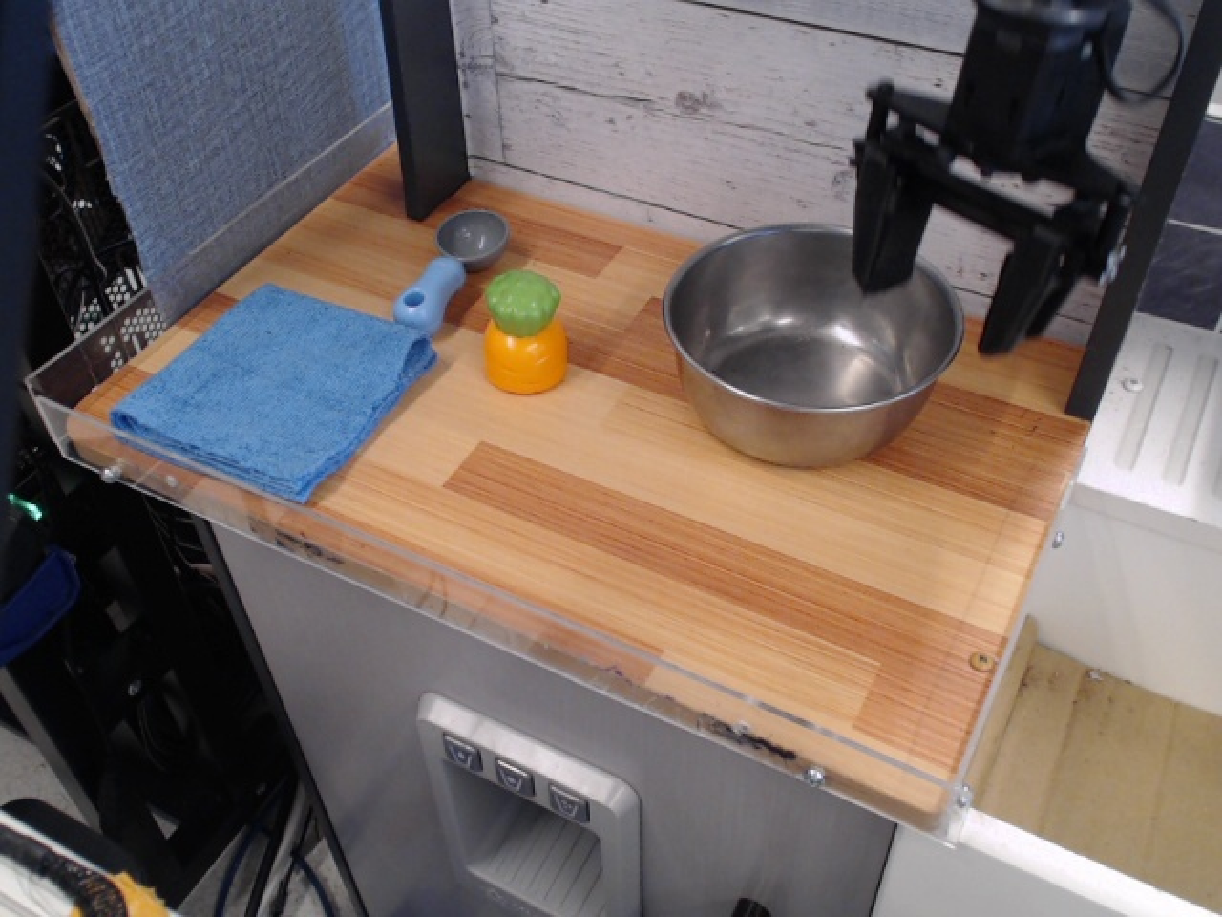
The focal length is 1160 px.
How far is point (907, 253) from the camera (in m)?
0.43
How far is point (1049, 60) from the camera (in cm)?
34.5
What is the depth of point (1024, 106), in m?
0.35
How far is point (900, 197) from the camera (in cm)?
40.6
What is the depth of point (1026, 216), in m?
0.38
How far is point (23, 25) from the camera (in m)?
0.12
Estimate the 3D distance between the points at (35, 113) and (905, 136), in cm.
32.7
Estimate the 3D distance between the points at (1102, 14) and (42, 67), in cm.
31.1
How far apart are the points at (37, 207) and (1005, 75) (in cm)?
30.3
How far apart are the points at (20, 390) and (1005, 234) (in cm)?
32.0
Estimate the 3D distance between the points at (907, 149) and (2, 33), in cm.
33.0
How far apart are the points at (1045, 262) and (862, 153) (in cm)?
8.4
